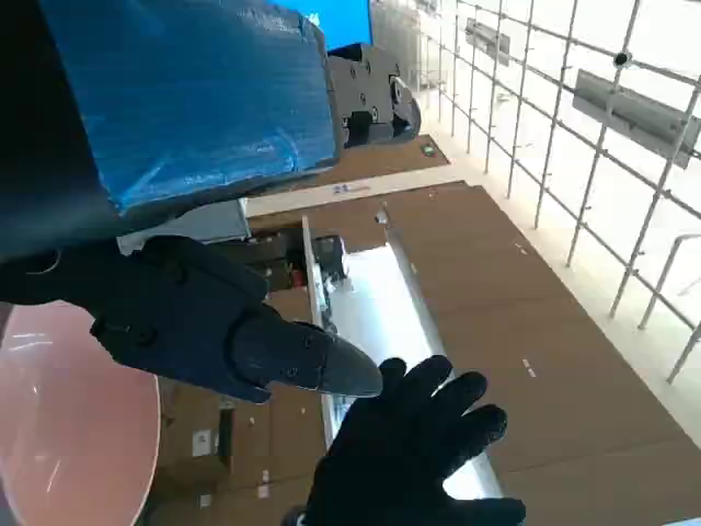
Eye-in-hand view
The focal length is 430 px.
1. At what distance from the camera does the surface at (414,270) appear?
288 centimetres.
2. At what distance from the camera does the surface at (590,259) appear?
304 centimetres.
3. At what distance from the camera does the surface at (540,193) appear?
351 centimetres.
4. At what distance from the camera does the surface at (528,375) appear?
217 centimetres.
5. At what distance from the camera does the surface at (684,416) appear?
211 centimetres.
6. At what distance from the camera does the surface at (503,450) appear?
188 centimetres.
